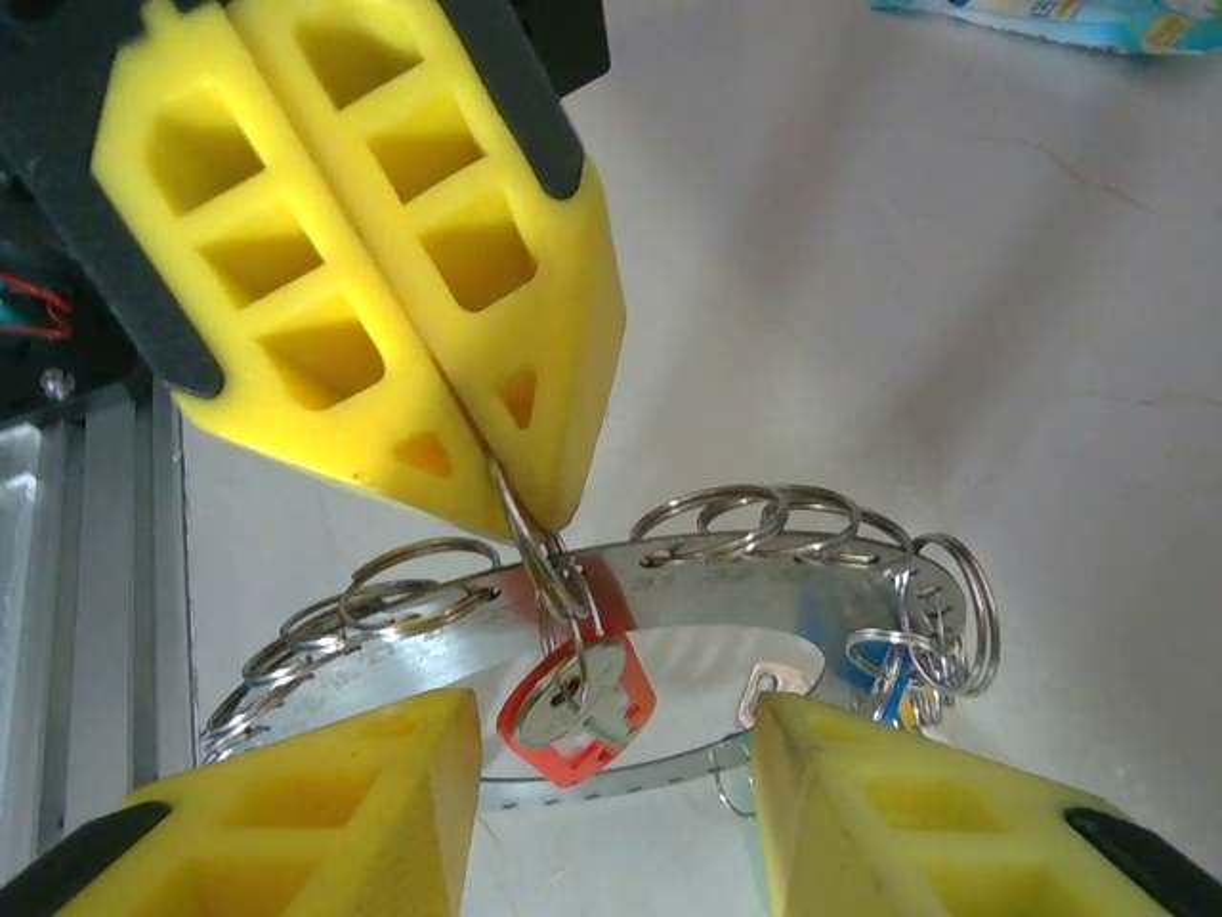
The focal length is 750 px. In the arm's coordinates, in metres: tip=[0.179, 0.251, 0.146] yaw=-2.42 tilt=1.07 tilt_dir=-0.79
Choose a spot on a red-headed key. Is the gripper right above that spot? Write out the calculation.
Red-headed key: at (575, 713)
Where the gripper would land: (665, 861)
Offset right in the picture ≈ -0.009 m
Offset up in the picture ≈ 0.009 m
Picture right, in the arm's axes = (cos(yaw), sin(yaw)) = (cos(-2.42), sin(-2.42)) = (-0.751, -0.661)
Picture up, in the arm's axes = (-sin(yaw), cos(yaw)) = (0.661, -0.751)
Move = offset right × picture right + offset up × picture up = -0.009 × (-0.751, -0.661) + 0.009 × (0.661, -0.751) = (0.013, -0.001) m
Target = tip + move = (0.179, 0.251) + (0.013, -0.001) = (0.192, 0.250) m
Length of the move = √(0.013² + (-0.001)²) = 0.013 m
Lined up (within 0.02 m)? 0.013 < 0.02, so yes
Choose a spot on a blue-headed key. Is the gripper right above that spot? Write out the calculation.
Blue-headed key: at (886, 663)
Where the gripper would land: (665, 861)
Offset right in the picture ≈ 0.044 m
Offset up in the picture ≈ 0.020 m
Picture right, in the arm's axes = (cos(yaw), sin(yaw)) = (cos(-2.42), sin(-2.42)) = (-0.751, -0.661)
Picture up, in the arm's axes = (-sin(yaw), cos(yaw)) = (0.661, -0.751)
Move = offset right × picture right + offset up × picture up = 0.044 × (-0.751, -0.661) + 0.020 × (0.661, -0.751) = (-0.020, -0.044) m
Target = tip + move = (0.179, 0.251) + (-0.020, -0.044) = (0.159, 0.207) m
Length of the move = √((-0.020)² + (-0.044)²) = 0.048 m
Lined up (within 0.02 m)? 0.048 ≥ 0.02, so no
